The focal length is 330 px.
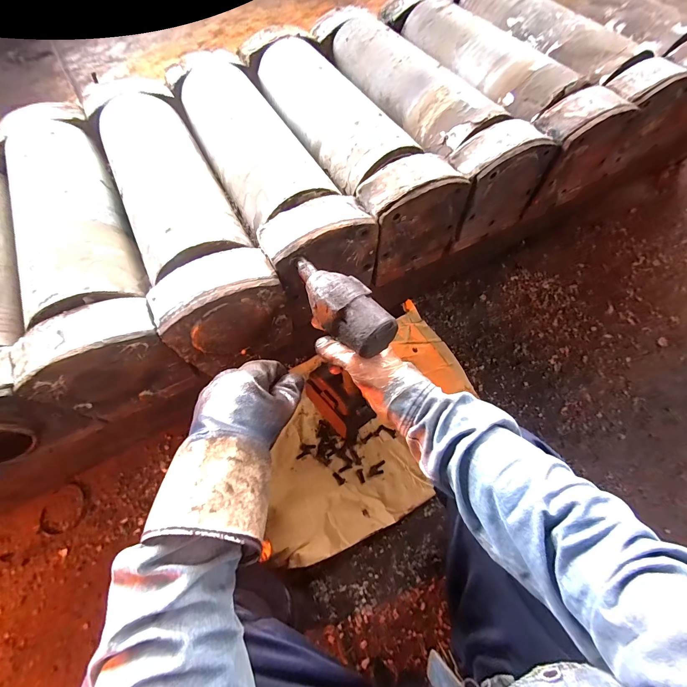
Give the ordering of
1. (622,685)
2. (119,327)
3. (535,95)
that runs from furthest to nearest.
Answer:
(535,95) > (119,327) > (622,685)

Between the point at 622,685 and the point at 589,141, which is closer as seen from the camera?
the point at 622,685

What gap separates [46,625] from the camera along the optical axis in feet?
2.148

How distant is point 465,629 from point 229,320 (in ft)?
1.545

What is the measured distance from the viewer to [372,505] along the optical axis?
0.713 metres

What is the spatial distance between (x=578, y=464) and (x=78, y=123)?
125.7 cm

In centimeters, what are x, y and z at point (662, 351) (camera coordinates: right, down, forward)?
(86.7, 2.1, 88.6)

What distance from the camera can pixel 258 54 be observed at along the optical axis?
65.5 centimetres

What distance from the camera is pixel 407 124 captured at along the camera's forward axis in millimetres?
577

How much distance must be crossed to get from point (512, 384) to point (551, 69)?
0.644 metres

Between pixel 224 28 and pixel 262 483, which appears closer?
pixel 262 483

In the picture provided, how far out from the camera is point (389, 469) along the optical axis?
755 millimetres

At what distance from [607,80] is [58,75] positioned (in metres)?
2.352

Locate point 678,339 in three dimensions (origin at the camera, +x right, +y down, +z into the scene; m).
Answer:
(0.940, -0.010, 0.914)

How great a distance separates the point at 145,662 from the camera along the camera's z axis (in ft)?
0.706

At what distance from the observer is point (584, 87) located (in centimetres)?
55.1

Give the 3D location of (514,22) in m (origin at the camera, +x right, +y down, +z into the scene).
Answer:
(0.357, -0.669, 0.680)

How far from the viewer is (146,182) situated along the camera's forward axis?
20.49 inches

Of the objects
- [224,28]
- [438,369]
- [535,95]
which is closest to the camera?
[535,95]

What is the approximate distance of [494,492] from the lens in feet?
0.987

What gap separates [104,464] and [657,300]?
5.072ft

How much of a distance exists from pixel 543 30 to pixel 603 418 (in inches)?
33.96

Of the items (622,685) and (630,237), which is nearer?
(622,685)
